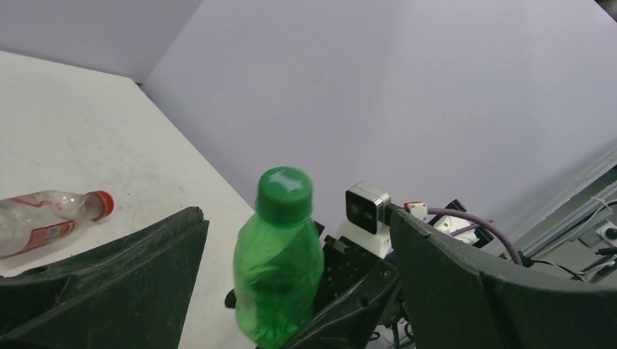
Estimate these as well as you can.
Input: Is 2cm more than the distance from the fingertips to the green bottle? Yes or no?
Output: no
